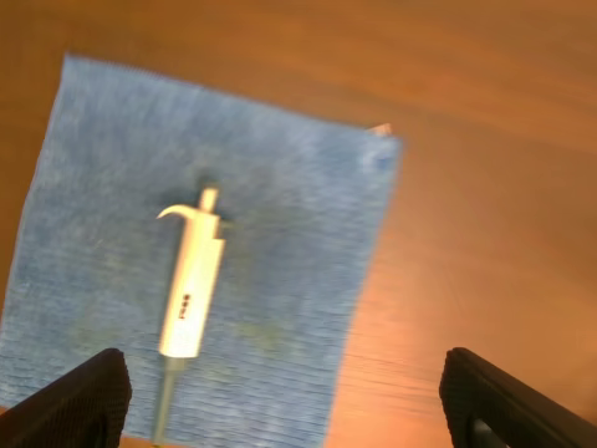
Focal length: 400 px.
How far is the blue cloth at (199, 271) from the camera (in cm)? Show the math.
Physical size ≈ 29.5 cm
Opposite edges: (19, 224), (353, 312)
Apparent size = sqrt((353 - 19)^2 + (312 - 224)^2) = 345 px
Distance = focal length * physical size / apparent size = 400 * 29.5 / 345 = 34.2 cm
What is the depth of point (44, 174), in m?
0.34
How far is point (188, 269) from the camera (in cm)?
32.5
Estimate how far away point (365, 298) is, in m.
0.36
